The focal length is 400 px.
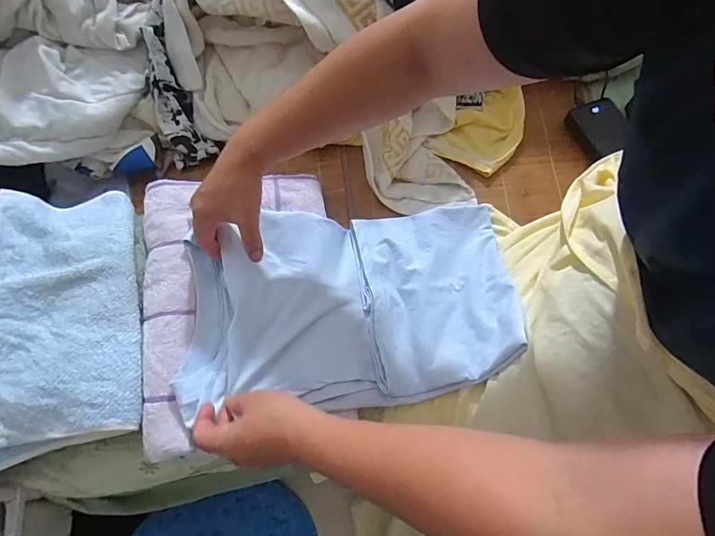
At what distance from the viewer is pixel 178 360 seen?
43.9 cm

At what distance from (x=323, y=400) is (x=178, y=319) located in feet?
0.628

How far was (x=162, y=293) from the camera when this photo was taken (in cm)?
47.0

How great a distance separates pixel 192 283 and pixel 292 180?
19.6 cm

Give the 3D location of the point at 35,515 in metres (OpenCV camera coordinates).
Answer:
(-0.404, 0.311, 0.500)

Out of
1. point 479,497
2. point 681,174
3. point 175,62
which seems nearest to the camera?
point 479,497

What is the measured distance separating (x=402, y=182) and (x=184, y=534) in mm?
680

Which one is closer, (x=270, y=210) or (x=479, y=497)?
(x=479, y=497)

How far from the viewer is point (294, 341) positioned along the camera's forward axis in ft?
1.461

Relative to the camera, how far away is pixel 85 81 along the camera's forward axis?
0.565 m

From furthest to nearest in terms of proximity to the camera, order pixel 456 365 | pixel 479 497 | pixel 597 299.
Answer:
1. pixel 456 365
2. pixel 597 299
3. pixel 479 497

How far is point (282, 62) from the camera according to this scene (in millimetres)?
606

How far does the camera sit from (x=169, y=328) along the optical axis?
0.452 meters

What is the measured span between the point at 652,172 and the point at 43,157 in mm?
693

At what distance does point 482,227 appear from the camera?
0.559m

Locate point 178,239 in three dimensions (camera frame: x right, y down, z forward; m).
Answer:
(-0.223, -0.035, 0.496)

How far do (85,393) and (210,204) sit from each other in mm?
237

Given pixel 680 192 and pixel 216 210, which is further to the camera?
pixel 216 210

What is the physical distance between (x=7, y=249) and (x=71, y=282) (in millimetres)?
91

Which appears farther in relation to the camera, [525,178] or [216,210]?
[525,178]

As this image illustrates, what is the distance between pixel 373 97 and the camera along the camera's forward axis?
0.377 meters

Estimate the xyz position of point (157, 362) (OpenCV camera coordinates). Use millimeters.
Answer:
(-219, 104, 434)

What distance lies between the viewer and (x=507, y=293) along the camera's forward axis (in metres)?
0.481
